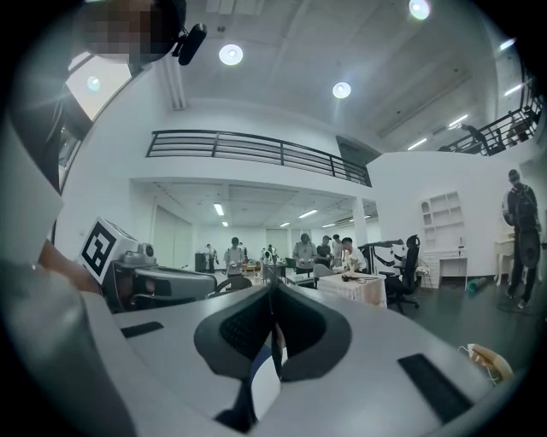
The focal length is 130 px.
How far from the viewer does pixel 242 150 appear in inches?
114.69

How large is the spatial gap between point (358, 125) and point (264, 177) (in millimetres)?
5423

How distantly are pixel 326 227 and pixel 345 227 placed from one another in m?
1.455

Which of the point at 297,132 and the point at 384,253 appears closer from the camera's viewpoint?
the point at 384,253

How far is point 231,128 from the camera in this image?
10.005ft

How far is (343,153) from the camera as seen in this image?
230.37 inches

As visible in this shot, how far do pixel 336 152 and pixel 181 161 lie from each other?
479.8 centimetres

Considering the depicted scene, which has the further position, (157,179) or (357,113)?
(357,113)

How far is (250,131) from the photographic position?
3.212 meters

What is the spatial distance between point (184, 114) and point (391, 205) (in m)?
6.840

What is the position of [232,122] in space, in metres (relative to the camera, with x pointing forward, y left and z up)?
(3.105, 1.242, 2.846)

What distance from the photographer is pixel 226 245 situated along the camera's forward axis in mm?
7031

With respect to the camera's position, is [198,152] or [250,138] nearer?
[198,152]

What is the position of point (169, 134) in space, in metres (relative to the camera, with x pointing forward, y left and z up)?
(2.436, 2.780, 2.268)

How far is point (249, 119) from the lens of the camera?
3282 mm

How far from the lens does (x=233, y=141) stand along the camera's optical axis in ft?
9.248

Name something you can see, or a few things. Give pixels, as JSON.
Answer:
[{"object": "tea bag", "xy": [267, 385]}]

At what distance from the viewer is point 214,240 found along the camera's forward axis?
688.5 centimetres
